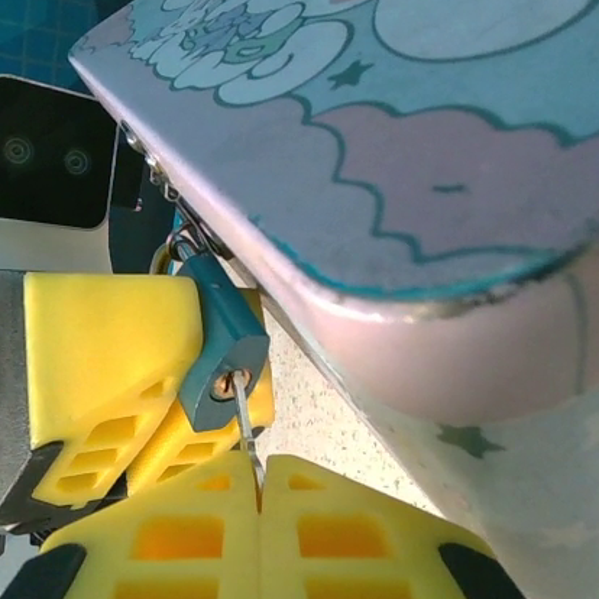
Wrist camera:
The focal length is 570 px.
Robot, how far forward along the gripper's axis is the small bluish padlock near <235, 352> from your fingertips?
14 millimeters.

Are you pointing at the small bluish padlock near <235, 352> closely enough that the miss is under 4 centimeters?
Yes.

